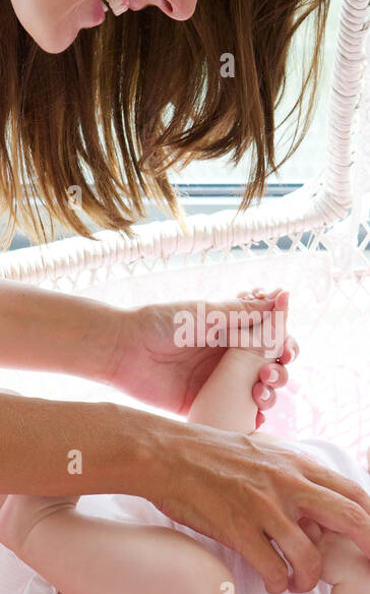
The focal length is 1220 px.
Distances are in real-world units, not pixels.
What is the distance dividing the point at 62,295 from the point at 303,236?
2.07 feet

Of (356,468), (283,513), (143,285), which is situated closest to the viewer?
(283,513)

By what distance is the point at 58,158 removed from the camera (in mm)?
1375

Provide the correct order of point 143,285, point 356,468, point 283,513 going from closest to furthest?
point 283,513
point 356,468
point 143,285

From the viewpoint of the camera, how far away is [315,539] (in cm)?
107

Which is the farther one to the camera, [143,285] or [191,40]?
[143,285]

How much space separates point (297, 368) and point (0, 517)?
2.01 feet

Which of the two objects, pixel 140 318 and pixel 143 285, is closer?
pixel 140 318

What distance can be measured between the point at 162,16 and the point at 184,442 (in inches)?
20.6

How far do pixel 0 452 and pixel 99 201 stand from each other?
1.60 ft

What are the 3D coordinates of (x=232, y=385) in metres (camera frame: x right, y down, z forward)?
(0.05, 0.09, 1.29)

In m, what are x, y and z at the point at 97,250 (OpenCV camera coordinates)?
(-0.11, -0.06, 1.60)

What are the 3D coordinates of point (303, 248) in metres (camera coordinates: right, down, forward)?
(0.17, -0.07, 1.75)

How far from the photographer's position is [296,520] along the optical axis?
1019mm

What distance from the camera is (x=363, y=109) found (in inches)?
64.2

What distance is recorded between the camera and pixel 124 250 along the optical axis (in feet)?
5.28

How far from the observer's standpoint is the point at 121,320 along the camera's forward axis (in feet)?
4.42

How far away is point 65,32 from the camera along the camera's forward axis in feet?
3.56

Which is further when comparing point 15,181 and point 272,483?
point 15,181

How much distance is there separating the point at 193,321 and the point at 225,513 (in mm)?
362

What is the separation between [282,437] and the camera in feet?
4.71

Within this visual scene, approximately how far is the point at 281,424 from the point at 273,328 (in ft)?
0.81

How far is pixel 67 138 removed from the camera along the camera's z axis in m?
1.37
